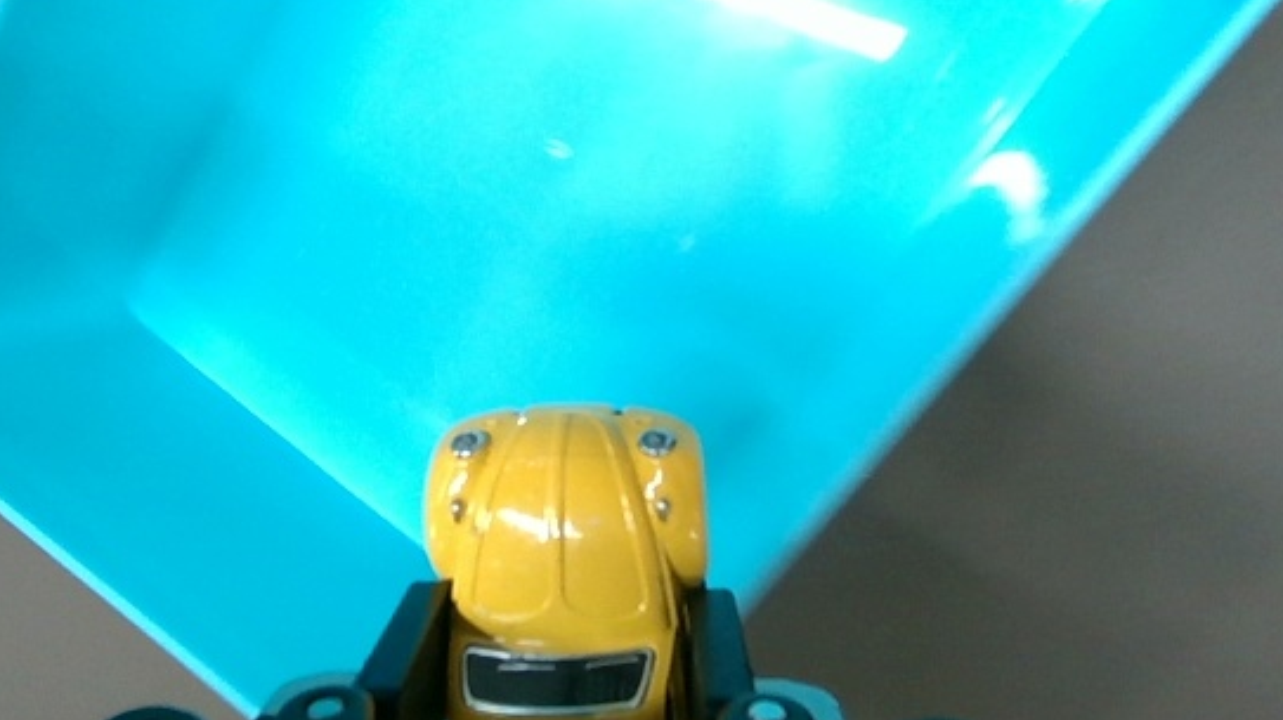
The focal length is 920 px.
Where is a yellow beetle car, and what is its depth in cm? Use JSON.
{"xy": [563, 513], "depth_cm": 14.4}
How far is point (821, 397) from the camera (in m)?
0.302
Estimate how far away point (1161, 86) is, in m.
0.186
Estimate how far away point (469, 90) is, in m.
0.317
